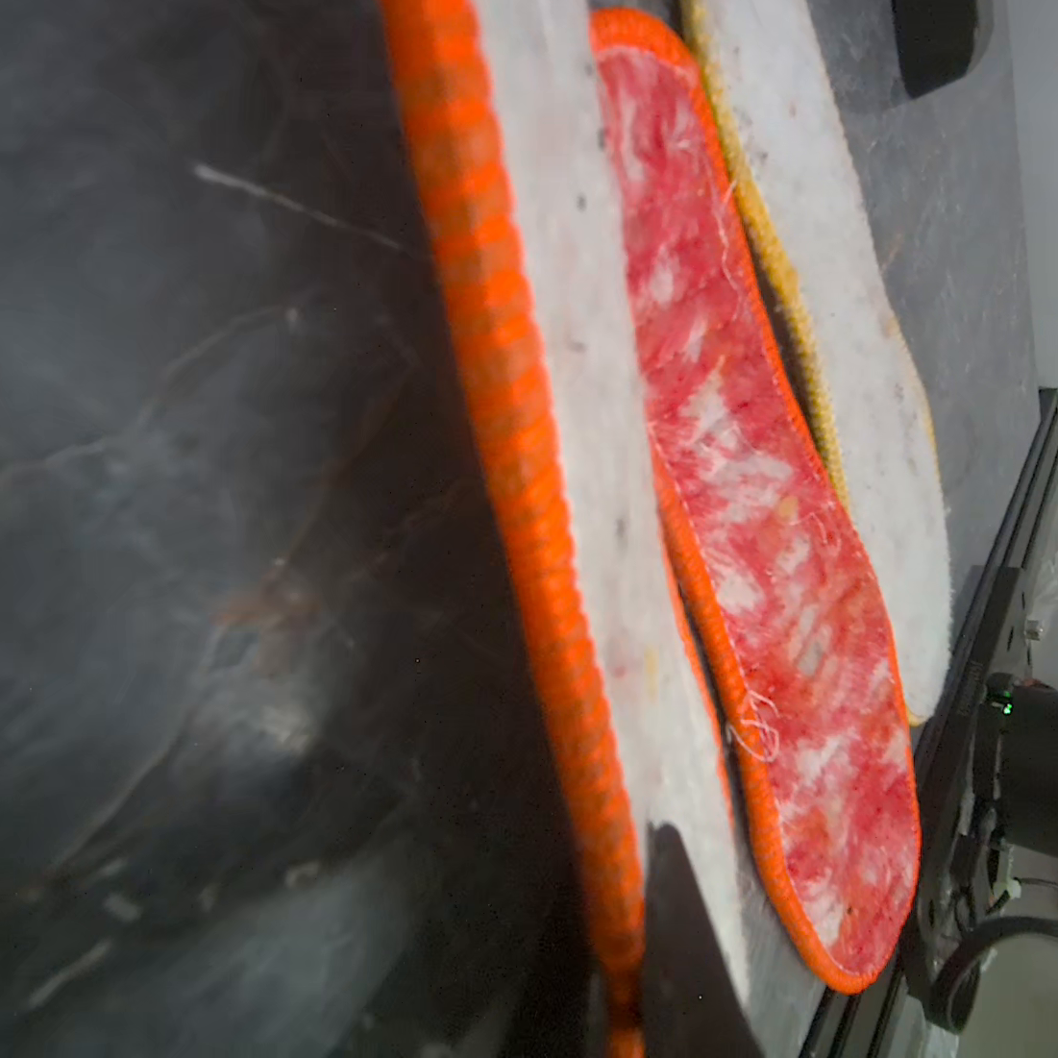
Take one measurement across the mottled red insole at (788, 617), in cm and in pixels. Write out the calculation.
Actual size ≈ 23.5 cm
Edges: (620, 10), (884, 963)
Size in pixels = √((884 − 620)² + (963 − 10)²) = 989 px
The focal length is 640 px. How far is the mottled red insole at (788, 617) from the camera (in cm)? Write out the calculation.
Depth = focal length × actual size ÷ size in pixels = 640 × 23.5 ÷ 989 = 15.2 cm
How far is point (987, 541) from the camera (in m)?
0.33
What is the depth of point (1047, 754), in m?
0.26
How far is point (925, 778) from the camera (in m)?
0.25
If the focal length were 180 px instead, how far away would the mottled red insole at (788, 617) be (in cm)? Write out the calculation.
Depth = focal length × actual size ÷ size in pixels = 180 × 23.5 ÷ 989 = 4.3 cm
